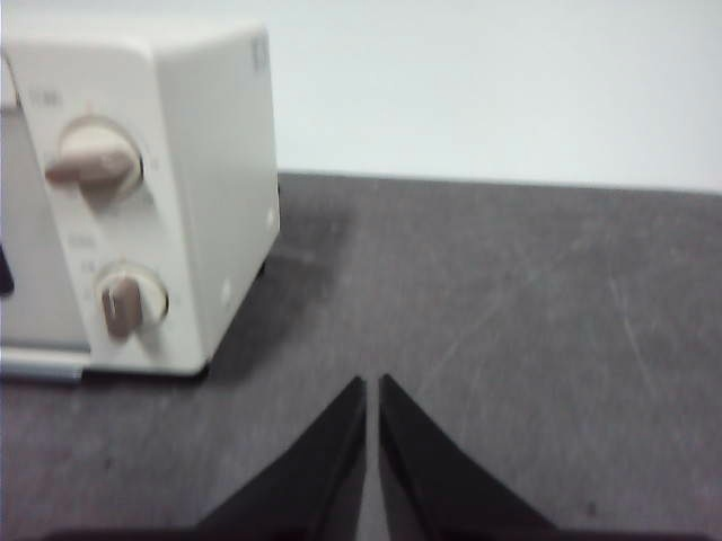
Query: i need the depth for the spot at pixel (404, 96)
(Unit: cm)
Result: Estimated at 67.9 cm.
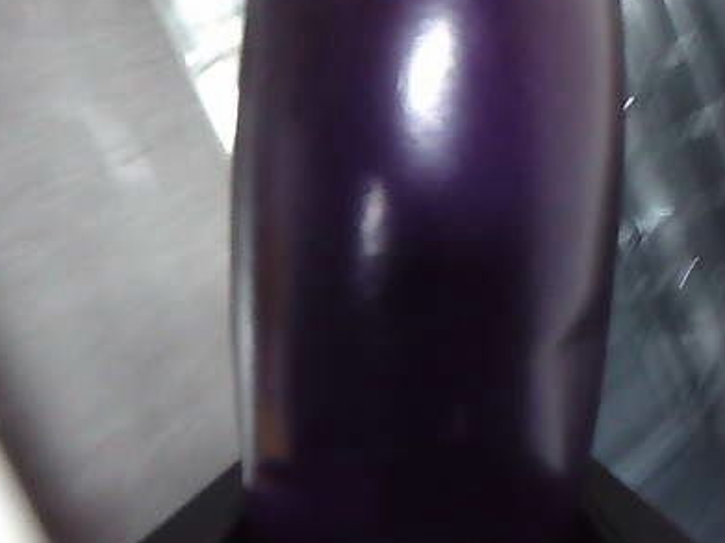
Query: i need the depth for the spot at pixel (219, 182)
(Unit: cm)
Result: Estimated at 27.4 cm.
